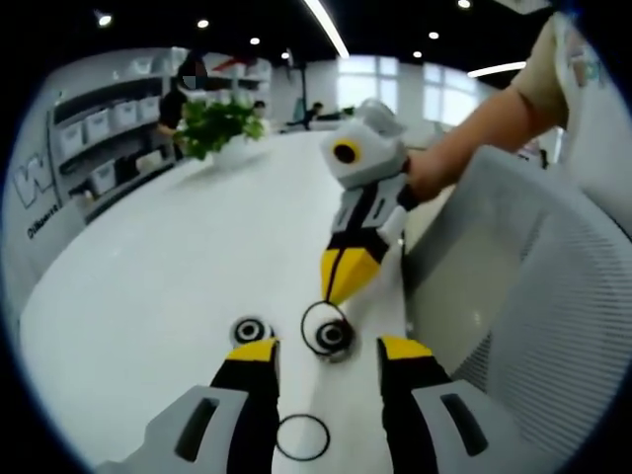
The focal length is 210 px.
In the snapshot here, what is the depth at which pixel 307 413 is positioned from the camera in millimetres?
131

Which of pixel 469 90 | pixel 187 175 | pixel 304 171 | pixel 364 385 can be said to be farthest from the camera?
pixel 469 90

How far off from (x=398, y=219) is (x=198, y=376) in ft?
0.79

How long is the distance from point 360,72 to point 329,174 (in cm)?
481.4

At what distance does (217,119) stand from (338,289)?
73.1cm

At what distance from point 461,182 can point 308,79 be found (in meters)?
5.29

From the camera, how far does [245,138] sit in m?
0.73

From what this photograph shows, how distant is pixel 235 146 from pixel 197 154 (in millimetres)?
156

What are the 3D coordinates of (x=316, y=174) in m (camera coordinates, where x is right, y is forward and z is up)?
(-0.024, 0.599, 0.203)

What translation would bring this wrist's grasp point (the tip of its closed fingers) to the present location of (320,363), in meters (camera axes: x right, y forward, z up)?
(-0.007, 0.054, -0.052)

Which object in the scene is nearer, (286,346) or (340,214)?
(286,346)

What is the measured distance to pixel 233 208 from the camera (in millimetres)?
435

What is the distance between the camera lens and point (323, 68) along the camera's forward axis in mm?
3671

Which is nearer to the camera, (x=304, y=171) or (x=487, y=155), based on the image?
(x=487, y=155)

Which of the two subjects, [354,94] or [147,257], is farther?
[354,94]

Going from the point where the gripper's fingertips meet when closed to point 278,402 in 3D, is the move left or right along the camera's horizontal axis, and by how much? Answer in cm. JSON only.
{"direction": "left", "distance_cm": 4.2}

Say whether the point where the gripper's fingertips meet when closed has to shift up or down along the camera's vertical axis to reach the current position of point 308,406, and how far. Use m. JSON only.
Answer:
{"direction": "down", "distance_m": 0.077}

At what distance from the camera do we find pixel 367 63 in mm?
3438

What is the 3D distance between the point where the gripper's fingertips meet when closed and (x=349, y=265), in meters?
0.07

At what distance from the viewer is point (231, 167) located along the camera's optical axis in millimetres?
738

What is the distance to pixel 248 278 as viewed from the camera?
26.0 cm

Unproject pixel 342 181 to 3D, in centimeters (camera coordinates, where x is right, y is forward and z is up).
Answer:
(1.9, 22.0, 6.7)

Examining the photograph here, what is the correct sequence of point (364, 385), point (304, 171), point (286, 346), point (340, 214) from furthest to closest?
point (304, 171) → point (340, 214) → point (286, 346) → point (364, 385)

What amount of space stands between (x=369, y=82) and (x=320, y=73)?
1.17 metres

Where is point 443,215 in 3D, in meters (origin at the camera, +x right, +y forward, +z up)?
(0.150, 0.234, 0.034)

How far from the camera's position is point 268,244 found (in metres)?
0.32

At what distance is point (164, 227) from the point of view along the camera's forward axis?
38.7 cm
